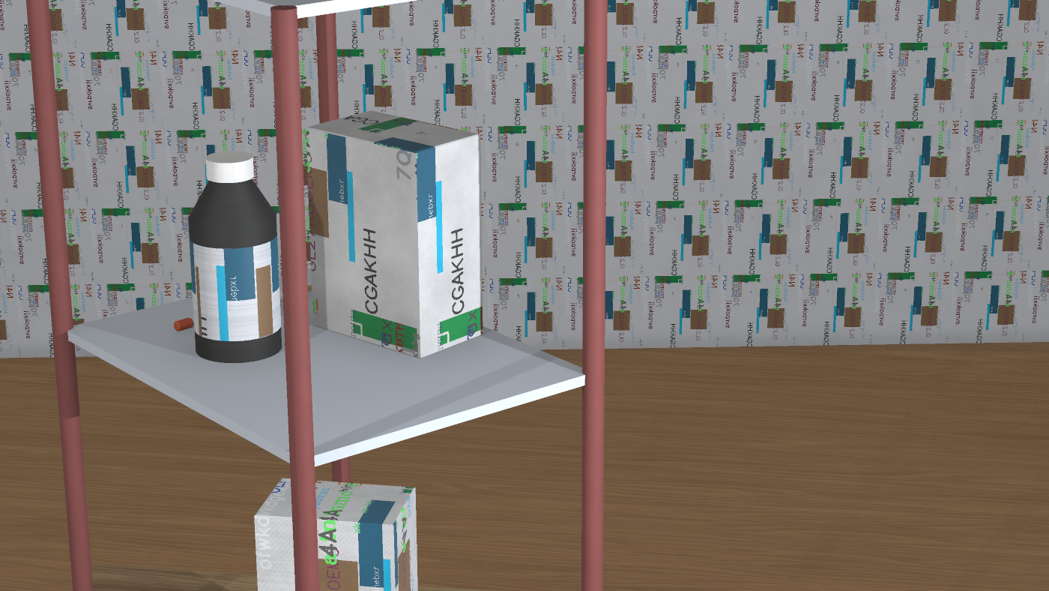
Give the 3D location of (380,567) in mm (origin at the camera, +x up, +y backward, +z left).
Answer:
(-180, -1424, 96)

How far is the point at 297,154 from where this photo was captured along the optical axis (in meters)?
1.17

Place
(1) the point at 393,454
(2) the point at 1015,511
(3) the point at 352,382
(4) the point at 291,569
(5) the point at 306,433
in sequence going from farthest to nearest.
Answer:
(1) the point at 393,454, (2) the point at 1015,511, (4) the point at 291,569, (3) the point at 352,382, (5) the point at 306,433

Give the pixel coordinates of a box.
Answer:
(395, 232)

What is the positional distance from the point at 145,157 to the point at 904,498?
1606 mm

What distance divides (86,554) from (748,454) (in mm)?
2427

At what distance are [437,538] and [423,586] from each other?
5.984 ft

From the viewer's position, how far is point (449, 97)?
416.2 cm

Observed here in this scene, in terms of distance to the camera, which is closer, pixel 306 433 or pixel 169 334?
pixel 306 433

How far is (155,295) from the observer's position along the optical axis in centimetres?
427.1

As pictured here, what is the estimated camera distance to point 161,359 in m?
1.39

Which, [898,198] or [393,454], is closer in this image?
[393,454]

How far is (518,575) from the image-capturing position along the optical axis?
11.030 ft

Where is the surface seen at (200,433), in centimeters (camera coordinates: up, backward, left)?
(-25.3, -392.0, 59.2)

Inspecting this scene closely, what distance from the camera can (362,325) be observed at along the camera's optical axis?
1415mm

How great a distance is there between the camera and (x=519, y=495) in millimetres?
3653

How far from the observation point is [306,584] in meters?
1.25

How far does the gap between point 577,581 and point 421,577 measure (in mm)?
244
